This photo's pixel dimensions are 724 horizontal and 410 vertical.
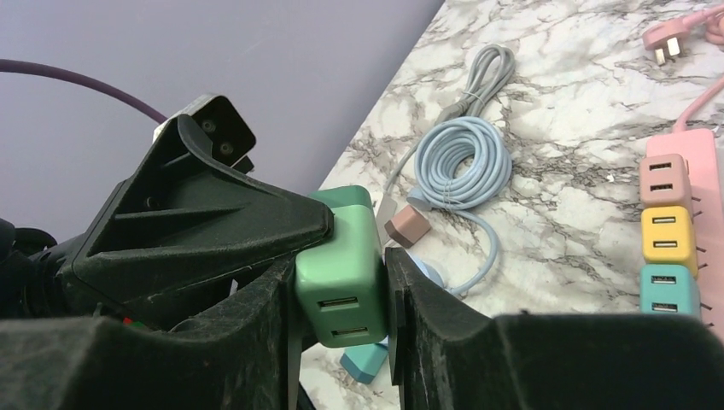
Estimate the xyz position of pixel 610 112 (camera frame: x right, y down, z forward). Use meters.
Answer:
(0.263, -0.102, 0.393)

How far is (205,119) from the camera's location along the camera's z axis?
0.228m

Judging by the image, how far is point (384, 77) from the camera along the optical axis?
30.34 inches

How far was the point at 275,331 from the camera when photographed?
0.088m

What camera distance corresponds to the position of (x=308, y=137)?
2.370ft

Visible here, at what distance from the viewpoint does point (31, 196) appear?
52.6 centimetres

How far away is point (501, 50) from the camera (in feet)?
1.625

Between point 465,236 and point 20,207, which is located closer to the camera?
point 465,236

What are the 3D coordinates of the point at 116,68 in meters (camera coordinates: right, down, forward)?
(-0.363, -0.203, 0.535)

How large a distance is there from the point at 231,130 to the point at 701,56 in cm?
44.1

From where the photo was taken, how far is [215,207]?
13.5cm

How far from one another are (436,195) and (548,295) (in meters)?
0.169

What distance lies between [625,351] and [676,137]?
0.376 m

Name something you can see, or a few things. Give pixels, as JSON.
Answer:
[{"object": "coiled light-blue cable", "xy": [465, 158]}, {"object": "pink power strip", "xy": [683, 154]}]

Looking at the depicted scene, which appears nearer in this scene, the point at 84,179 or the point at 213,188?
the point at 213,188

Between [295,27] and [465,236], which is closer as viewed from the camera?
[465,236]

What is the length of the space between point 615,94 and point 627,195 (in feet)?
0.419

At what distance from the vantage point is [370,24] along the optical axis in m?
0.721
